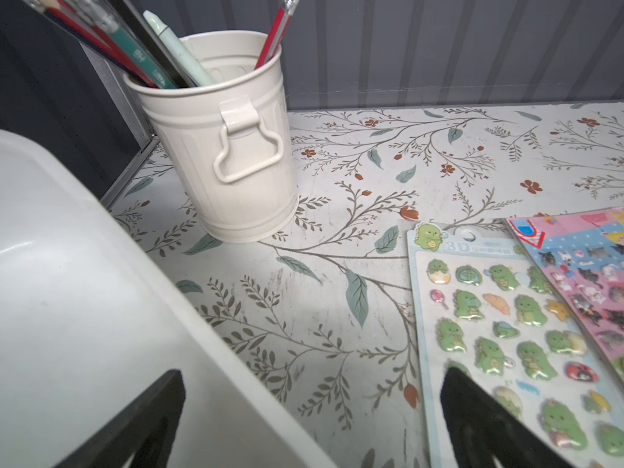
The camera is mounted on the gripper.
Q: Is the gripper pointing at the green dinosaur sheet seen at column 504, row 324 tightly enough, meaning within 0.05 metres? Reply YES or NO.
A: NO
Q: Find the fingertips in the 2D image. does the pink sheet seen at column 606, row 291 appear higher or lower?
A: higher
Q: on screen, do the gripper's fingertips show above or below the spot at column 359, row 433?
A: above
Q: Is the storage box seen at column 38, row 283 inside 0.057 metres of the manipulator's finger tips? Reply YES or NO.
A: NO
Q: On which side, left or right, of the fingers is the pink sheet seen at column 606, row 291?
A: right
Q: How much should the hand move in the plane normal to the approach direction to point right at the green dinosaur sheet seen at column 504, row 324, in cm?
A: right: 11.8, down: 3.1
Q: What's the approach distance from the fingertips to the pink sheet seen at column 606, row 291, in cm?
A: 7.3
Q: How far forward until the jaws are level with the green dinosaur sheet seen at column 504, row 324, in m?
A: 0.058
